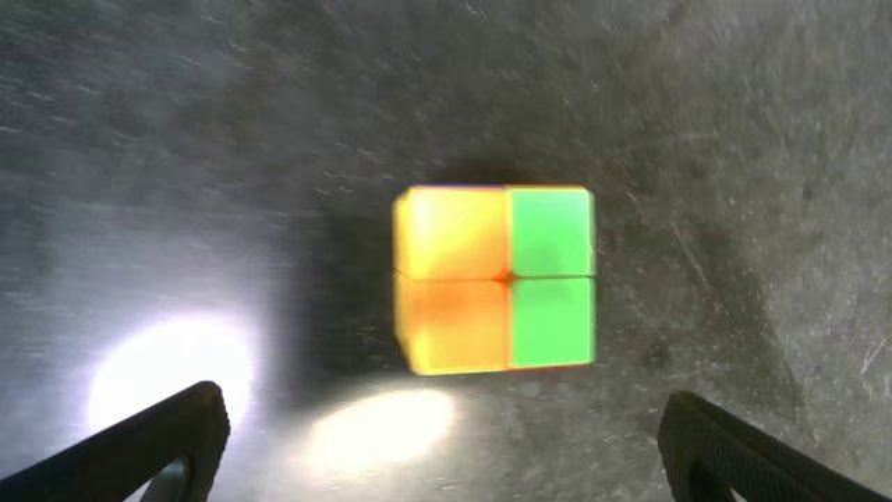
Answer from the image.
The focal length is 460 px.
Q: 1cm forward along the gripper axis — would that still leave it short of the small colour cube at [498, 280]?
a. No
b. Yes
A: b.
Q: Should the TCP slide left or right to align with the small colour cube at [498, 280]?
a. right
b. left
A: a.
